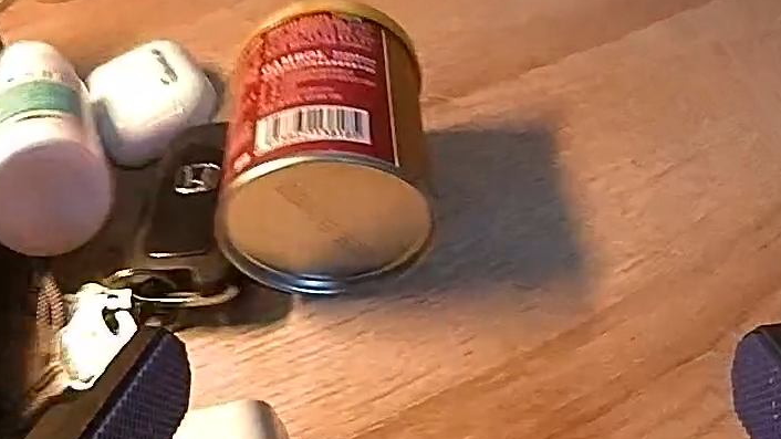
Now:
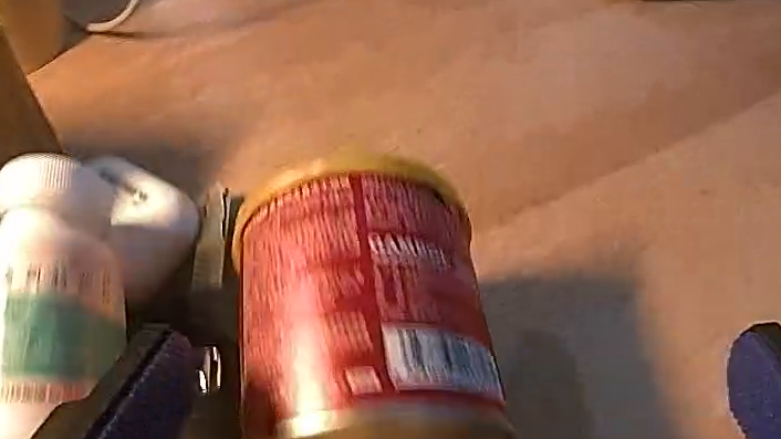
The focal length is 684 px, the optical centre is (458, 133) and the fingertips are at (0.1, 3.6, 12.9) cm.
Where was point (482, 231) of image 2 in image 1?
[492, 85]
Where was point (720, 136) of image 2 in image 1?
[691, 19]
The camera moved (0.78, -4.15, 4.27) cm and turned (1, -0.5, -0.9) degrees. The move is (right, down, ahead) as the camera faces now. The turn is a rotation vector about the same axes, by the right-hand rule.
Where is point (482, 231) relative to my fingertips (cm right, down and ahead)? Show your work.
Match in image 1: (492, 85)
Lens distortion: small
Without the rotation = (492, 85) rotated by (-1, 0.5, 0.9) degrees = (499, 98)
Disparity in y = 98 - 231 = -133 px
Pixels from centre = 98 - 133 = -35 px
Depth = (focal length × move down - pixels from centre × move ahead) / disparity = (684 × (-4.15) - (-35) × 4.27) / (-133) = (-2838.6 - (-149.45)) / (-133) = -2689.15 / (-133) = 20.2 cm
Right of the camera = (x - centre x) × depth / focal length = (482 - 458) × 20.2 / 684 = 0.7 cm
Down from the camera = (y - centre y) × depth / focal length = (231 - 133) × 20.2 / 684 = 2.9 cm
From the fingertips = (right, down, depth) - fingertips = (0.7, 2.9, 20.2) - (0.1, 3.6, 12.9) = (0.6, -0.7, 7.3) cm
Between the fingers? no
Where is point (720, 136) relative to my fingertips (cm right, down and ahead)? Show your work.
Match in image 1: (691, 19)
Lens distortion: too large to triangulate
Estimated depth ≈ 22.5 cm
Right of the camera ≈ 9.1 cm
Down from the camera ≈ 0.1 cm
From the fingertips = (right, down, depth) - fingertips = (9.1, 0.1, 22.5) - (0.1, 3.6, 12.9) = (9.0, -3.5, 9.6) cm
Between the fingers? no
